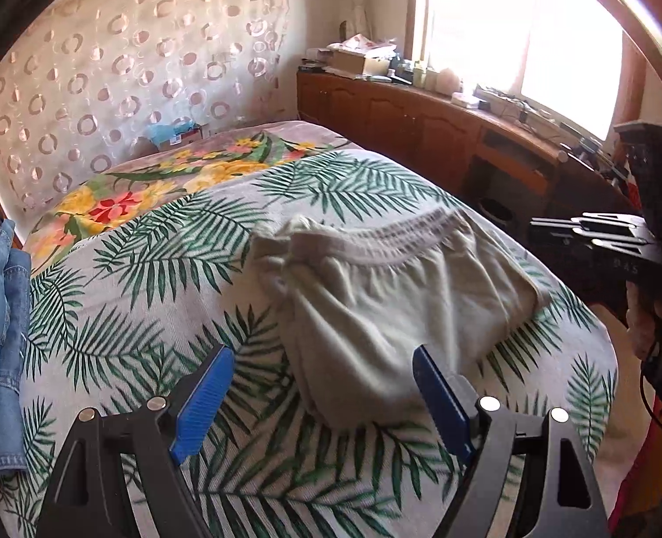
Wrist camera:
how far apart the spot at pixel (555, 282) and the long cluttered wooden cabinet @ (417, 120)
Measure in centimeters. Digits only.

125.6

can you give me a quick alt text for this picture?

A pair of light shorts lies on a leaf-print bed while gripper jaws reach in from below.

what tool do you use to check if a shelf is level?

a spirit level

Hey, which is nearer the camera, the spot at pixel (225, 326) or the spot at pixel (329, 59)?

spot at pixel (225, 326)

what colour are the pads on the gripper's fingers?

blue

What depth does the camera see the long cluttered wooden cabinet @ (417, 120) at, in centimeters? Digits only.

118.8

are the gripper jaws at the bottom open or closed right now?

open

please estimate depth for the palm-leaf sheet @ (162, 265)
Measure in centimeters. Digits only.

20.5

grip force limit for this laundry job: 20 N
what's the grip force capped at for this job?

20 N

